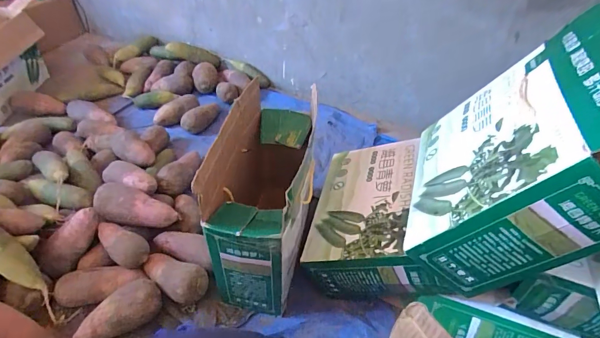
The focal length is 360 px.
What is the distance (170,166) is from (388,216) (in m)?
0.579

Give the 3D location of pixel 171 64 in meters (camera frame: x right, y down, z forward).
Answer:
(-0.477, -0.389, 1.322)

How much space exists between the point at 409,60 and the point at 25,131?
117.1 cm

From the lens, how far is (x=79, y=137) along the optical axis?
1059mm

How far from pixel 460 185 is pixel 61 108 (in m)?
1.195

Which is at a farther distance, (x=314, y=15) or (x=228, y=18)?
(x=228, y=18)

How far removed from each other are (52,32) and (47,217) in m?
1.134

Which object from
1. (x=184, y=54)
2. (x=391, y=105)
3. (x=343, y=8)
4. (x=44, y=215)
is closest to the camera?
(x=44, y=215)

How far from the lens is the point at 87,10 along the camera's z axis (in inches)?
57.07

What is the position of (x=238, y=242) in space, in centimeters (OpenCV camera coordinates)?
(-10.1, 11.9, 58.0)

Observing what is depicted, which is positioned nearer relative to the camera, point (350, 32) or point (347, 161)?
point (347, 161)

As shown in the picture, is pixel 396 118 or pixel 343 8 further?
pixel 396 118

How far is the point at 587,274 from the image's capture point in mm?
526

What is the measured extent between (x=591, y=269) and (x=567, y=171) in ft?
0.834

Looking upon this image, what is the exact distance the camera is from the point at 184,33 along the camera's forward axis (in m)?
1.359

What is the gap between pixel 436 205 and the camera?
529mm

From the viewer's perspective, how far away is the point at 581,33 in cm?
49.8

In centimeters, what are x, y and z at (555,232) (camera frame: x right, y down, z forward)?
(30.3, 7.6, 42.3)

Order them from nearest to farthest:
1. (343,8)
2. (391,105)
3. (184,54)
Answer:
(343,8) < (391,105) < (184,54)

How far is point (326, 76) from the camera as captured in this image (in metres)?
1.237

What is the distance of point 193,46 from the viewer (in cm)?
129.4

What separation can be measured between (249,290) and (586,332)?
0.559 meters

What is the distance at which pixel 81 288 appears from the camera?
0.690m
